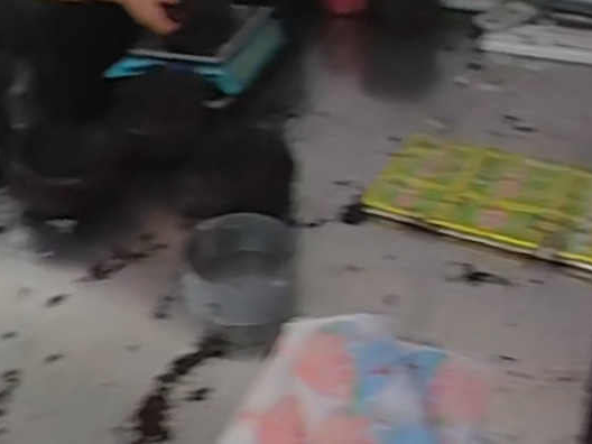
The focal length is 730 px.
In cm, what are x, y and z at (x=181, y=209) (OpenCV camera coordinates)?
(-22.6, -2.5, 143.5)

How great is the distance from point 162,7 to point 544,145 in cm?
87.2

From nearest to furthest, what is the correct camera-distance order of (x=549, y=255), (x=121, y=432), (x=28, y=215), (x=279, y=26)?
(x=121, y=432)
(x=549, y=255)
(x=28, y=215)
(x=279, y=26)

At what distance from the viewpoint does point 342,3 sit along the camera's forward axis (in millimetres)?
1922

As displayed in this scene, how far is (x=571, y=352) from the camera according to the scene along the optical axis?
1.084 m

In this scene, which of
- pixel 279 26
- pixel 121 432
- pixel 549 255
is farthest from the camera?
pixel 279 26

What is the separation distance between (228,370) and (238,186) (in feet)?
1.421

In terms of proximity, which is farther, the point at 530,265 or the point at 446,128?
the point at 446,128

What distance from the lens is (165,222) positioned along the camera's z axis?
143.7 centimetres

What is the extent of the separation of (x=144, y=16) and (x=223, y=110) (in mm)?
270

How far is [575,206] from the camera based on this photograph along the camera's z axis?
1280 millimetres

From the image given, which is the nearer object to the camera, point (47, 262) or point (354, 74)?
point (47, 262)

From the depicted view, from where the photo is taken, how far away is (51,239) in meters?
1.416

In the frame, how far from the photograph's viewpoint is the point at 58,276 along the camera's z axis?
4.685ft

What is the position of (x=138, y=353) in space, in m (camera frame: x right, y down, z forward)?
(-0.248, 0.208, 1.145)

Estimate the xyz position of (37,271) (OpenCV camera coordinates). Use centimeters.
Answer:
(-50.8, 9.8, 142.1)

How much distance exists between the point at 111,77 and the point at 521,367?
3.698 feet

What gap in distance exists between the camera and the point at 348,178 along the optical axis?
146.2cm

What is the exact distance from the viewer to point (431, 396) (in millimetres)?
1012

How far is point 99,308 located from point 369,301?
45.1 cm

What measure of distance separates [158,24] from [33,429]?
3.058 feet

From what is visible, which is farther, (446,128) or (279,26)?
(279,26)

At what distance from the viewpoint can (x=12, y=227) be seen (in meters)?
1.412
